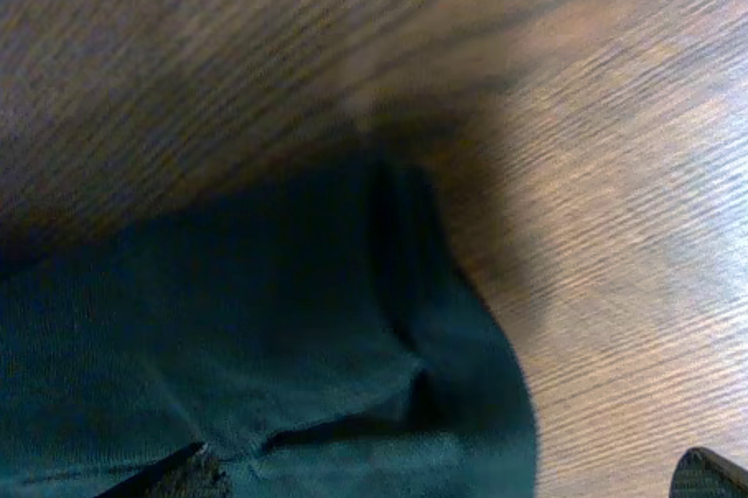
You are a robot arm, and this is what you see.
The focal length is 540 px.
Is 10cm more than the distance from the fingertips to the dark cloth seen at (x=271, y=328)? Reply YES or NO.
YES
